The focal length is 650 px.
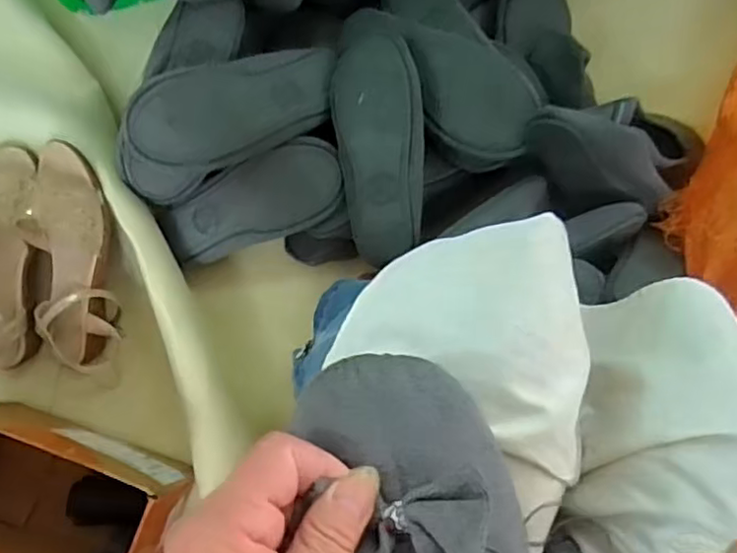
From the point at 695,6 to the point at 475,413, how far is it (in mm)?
887

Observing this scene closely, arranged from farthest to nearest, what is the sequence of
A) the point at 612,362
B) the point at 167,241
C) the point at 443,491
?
the point at 167,241 → the point at 612,362 → the point at 443,491

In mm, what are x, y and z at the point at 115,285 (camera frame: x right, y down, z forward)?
(-298, 11, 762)

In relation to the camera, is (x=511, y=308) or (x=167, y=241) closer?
(x=511, y=308)

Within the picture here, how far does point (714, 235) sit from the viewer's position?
648 millimetres

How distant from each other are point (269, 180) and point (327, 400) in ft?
1.557

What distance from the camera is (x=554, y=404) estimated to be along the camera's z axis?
31.9 cm

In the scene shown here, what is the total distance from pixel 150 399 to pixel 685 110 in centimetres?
80.6

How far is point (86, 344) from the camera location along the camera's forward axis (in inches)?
28.37

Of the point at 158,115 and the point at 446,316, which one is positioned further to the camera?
the point at 158,115

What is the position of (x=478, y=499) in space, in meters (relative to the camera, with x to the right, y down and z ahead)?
(0.042, 0.085, 0.246)

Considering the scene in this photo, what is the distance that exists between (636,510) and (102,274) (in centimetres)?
59.3

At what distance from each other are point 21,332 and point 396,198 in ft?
1.448

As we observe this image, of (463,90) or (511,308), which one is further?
(463,90)

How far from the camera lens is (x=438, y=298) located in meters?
0.327

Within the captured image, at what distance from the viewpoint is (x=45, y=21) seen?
808mm

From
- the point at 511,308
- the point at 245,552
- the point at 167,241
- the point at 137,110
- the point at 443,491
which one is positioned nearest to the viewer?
the point at 245,552

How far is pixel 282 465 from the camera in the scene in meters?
0.243

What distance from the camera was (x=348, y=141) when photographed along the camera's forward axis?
68.8cm

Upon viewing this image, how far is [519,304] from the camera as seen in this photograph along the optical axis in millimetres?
316

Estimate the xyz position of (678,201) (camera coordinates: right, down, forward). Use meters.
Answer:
(0.330, -0.080, 0.699)

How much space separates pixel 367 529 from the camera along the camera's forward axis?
25.6 cm

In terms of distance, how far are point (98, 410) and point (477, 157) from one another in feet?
1.739
